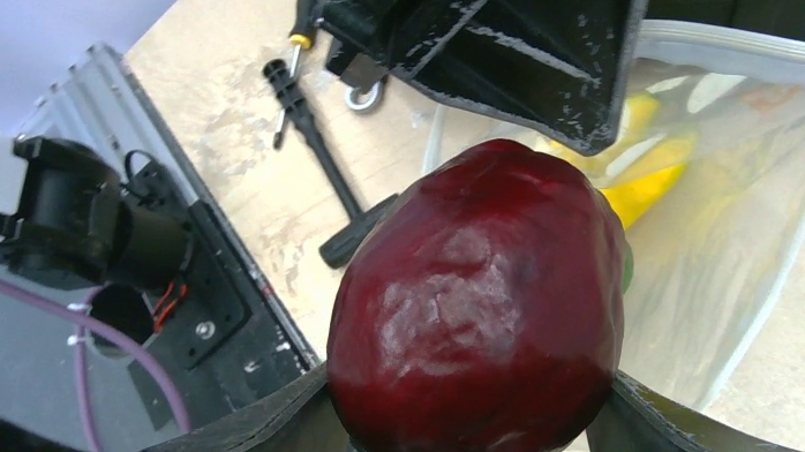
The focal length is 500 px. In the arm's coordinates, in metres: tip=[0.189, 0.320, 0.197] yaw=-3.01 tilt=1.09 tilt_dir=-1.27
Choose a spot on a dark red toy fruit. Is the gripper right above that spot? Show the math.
Dark red toy fruit: pixel (482, 307)
Where the gripper would land: (469, 367)
Gap right in the picture ≈ 0.021 m
Gap up in the picture ≈ 0.006 m
Picture right, in the arm's axes = (cos(yaw), sin(yaw)) = (cos(-3.01), sin(-3.01)) = (-0.991, -0.131)
Picture up, in the arm's axes = (-sin(yaw), cos(yaw)) = (0.131, -0.991)
Move = gap right × picture right + gap up × picture up = 0.021 × (-0.991, -0.131) + 0.006 × (0.131, -0.991) = (-0.020, -0.009) m
Target = tip + move = (0.189, 0.320) + (-0.020, -0.009) = (0.169, 0.311) m
Distance to move = √((-0.020)² + (-0.009)²) = 0.022 m
Lined up (within 0.02 m)? 0.022 ≥ 0.02, so no
